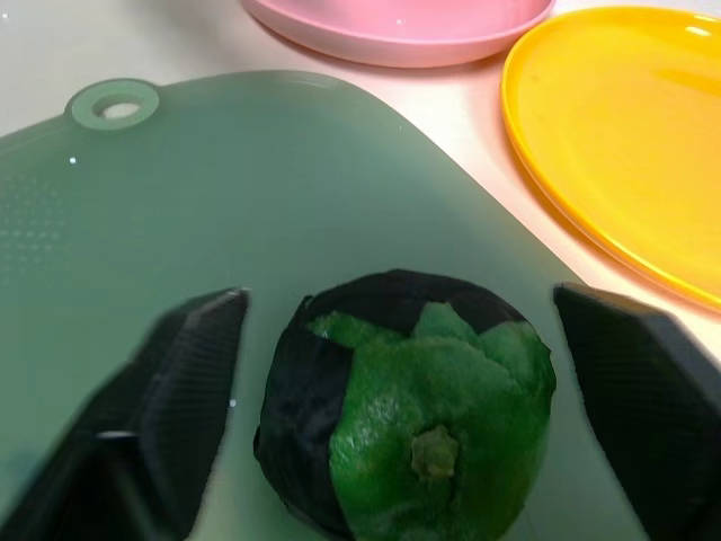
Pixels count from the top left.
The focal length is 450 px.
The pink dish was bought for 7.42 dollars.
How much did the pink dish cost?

7.42 dollars

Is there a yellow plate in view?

Yes, there is

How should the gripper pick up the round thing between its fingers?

Close the fingers gently on both of its sides, then lift it straight up.

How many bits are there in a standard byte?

Eight bits

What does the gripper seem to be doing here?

Reaching to grasp a round object

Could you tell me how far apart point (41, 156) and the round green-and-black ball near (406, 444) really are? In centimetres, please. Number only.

17.6

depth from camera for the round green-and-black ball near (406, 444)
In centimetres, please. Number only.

7.5

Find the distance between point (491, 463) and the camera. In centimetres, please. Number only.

7.8

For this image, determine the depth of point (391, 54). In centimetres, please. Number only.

21.2

